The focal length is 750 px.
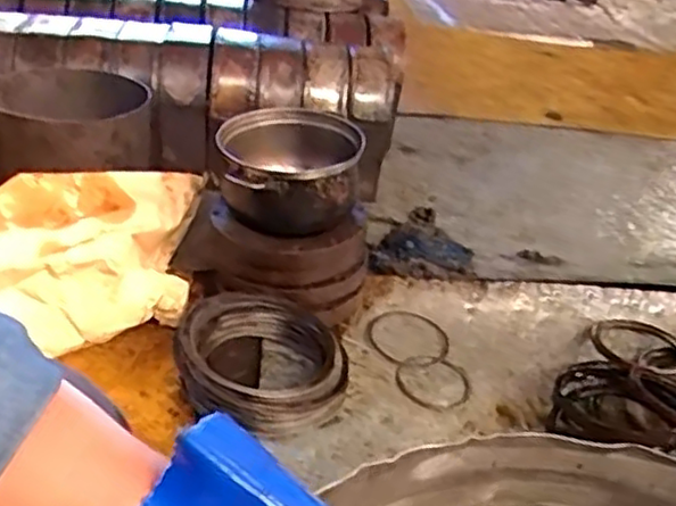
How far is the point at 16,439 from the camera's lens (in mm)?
320

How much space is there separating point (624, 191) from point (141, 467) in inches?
53.75

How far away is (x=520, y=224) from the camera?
1.360m

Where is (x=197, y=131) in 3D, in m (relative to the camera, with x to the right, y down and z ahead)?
(-0.247, -0.214, 1.312)

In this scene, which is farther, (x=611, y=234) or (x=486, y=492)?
(x=611, y=234)

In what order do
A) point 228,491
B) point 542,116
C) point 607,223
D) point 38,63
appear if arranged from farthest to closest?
point 542,116, point 607,223, point 38,63, point 228,491

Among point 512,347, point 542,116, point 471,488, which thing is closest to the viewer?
point 471,488

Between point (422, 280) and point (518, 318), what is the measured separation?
0.157 metres

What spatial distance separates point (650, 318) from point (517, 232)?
0.302 meters

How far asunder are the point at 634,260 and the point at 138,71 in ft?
3.050

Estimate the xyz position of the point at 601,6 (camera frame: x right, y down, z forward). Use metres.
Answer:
(0.857, -0.803, 2.402)

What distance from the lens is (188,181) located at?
112.7cm

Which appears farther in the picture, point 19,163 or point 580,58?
point 580,58

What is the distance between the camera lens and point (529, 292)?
45.54 inches

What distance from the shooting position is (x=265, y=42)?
1.384 metres

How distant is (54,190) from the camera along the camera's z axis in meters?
1.029

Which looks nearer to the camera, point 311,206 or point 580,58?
point 311,206

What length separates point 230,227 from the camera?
1.047 metres

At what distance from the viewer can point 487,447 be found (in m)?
0.503

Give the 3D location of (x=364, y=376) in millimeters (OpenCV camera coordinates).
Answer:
(36, 169, 1019)

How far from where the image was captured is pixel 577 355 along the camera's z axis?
3.590 feet

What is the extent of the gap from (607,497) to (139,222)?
72.6cm

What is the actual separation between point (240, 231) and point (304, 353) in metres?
0.190
